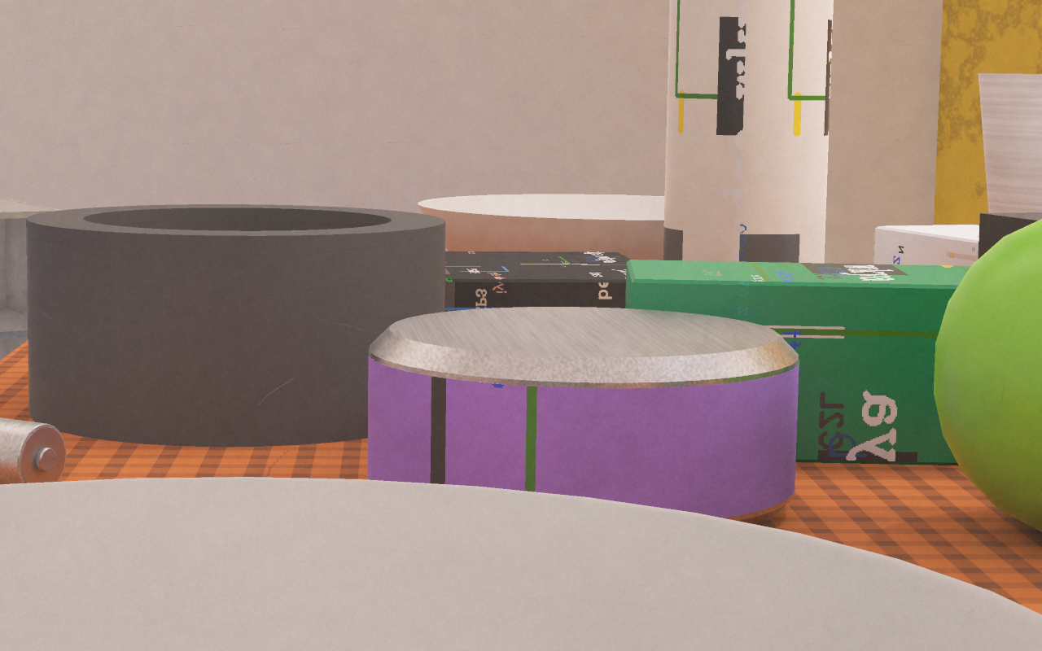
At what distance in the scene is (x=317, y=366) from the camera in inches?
18.14

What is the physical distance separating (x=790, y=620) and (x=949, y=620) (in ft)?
0.074

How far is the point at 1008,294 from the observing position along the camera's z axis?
360 mm

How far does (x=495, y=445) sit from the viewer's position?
1.191 feet

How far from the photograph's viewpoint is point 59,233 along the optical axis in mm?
466

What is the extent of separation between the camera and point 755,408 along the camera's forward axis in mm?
372

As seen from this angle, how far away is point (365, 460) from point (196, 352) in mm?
46

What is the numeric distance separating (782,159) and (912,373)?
8.05 inches

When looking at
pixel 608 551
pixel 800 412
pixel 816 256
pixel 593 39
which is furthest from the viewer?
pixel 593 39

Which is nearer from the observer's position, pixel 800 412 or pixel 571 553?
pixel 571 553

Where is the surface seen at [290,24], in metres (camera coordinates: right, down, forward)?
(-0.364, -0.475, 3.186)

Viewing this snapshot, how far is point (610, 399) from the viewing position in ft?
1.177

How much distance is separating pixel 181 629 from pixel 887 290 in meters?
0.217

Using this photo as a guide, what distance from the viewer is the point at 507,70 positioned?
339.4 centimetres

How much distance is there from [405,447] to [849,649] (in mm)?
148

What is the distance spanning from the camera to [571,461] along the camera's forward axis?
0.360 metres

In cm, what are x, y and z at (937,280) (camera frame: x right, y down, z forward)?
(9.4, -1.0, 45.4)

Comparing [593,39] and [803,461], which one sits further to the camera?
[593,39]

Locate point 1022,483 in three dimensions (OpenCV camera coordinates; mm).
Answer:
(89, 28, 360)

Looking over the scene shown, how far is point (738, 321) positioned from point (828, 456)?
50 mm

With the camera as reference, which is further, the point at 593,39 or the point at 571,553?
the point at 593,39

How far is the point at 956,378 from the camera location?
0.367 m

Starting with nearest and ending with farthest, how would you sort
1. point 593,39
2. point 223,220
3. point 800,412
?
point 800,412 < point 223,220 < point 593,39
